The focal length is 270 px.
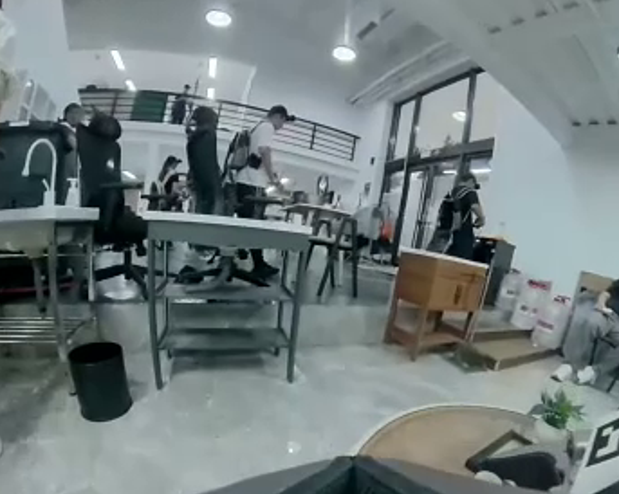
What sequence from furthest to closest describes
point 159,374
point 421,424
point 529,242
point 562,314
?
point 529,242 > point 562,314 > point 159,374 > point 421,424

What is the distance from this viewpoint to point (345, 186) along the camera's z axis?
783.1 cm

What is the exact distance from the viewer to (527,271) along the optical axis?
3054 mm

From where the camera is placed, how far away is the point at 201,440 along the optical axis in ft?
2.619

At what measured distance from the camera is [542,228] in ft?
9.702

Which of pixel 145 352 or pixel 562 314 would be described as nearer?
pixel 145 352

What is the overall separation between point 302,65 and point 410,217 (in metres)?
4.864

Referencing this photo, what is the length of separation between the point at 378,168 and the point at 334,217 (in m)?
4.921

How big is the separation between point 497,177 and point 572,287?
2095 millimetres

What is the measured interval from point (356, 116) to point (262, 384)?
8137 mm

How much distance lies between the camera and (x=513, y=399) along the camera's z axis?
3.939 feet

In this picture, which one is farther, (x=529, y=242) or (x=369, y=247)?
(x=369, y=247)

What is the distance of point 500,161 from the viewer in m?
3.740

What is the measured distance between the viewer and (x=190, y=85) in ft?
23.551

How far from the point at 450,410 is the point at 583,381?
2213 mm

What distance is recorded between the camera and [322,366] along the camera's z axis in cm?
150.1

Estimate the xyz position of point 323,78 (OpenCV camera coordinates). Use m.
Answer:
(0.294, -4.695, 7.322)

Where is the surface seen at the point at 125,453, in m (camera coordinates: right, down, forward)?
(-0.658, 0.646, 0.671)

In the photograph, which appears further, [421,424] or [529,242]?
[529,242]

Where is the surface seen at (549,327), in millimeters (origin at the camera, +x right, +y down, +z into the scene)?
(2388, 681, 2013)

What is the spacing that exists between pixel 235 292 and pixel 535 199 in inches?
158.00

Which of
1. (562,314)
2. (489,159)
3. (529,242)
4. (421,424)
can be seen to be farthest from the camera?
(489,159)

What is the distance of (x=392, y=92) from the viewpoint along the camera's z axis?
6.321 m
